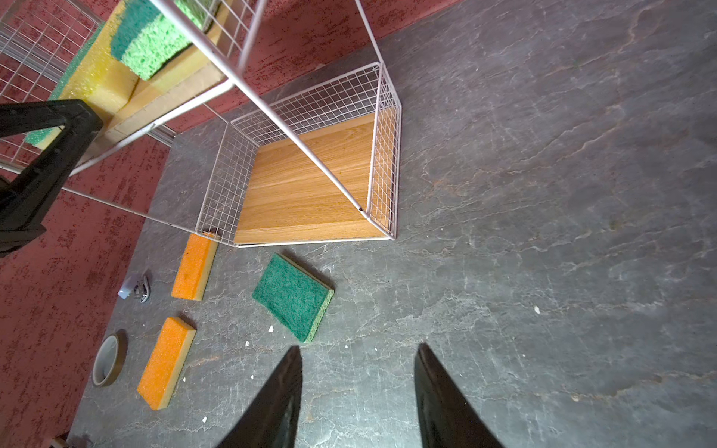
Would the green sponge at <289, 291> have to shift right in the image to move horizontally toward the orange sponge at <163, 369>?
no
If you extend the line from the green sponge at <289, 291> through the orange sponge at <163, 369> beyond the orange sponge at <163, 369>, does it keep heading left or right horizontally?
left
After a quarter turn clockwise of the image, which of the green sponge at <289, 291> or the orange sponge at <163, 369> lies closer to the left edge?
the orange sponge
